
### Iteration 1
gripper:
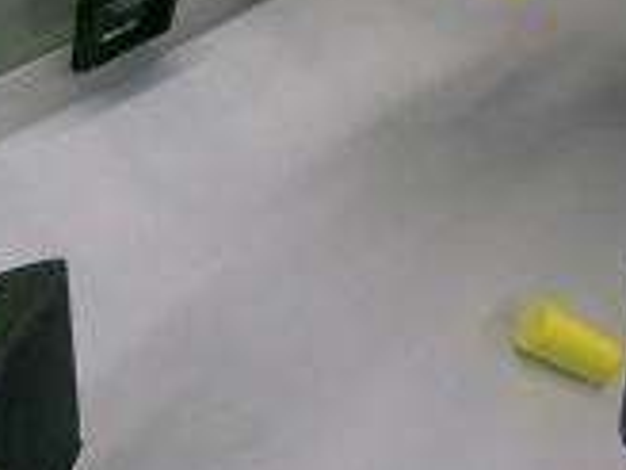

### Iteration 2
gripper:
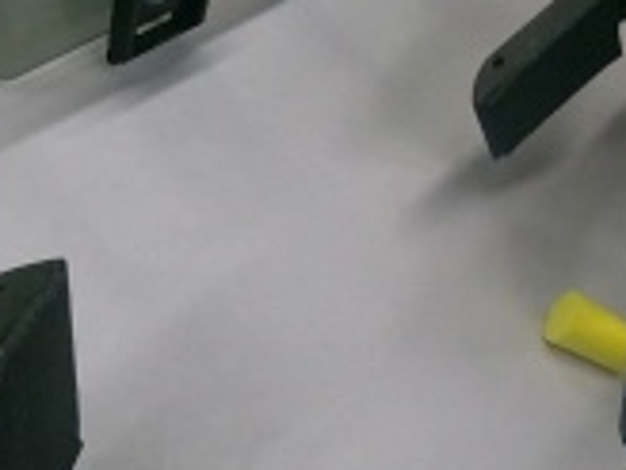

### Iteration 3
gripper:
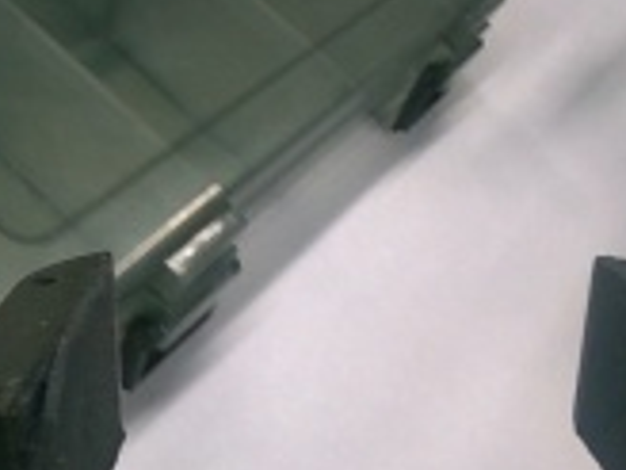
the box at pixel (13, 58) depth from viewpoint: 16.2 cm
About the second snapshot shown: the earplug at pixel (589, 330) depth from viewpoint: 18.7 cm
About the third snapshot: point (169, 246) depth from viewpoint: 14.6 cm
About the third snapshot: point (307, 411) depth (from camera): 18.4 cm
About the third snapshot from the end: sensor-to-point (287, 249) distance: 18.2 cm
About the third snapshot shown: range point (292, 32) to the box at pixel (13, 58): 6.0 cm
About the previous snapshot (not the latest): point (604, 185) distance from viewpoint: 23.7 cm
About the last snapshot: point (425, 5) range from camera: 20.9 cm
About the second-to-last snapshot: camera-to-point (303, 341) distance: 16.7 cm
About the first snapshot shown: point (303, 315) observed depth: 17.3 cm
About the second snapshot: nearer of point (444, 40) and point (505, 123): point (505, 123)
